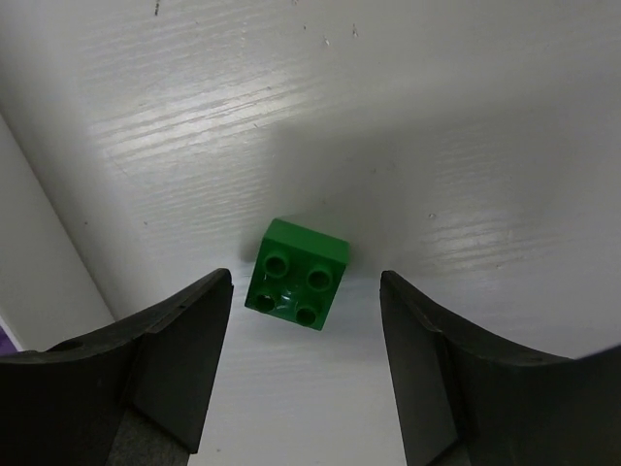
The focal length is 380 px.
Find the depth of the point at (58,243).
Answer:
15.7 centimeters
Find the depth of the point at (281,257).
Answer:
13.1 centimeters
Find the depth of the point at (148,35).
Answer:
13.0 centimeters
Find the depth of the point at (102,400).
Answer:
6.4 centimeters
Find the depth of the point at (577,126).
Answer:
12.7 centimeters
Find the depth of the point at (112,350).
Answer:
6.9 centimeters
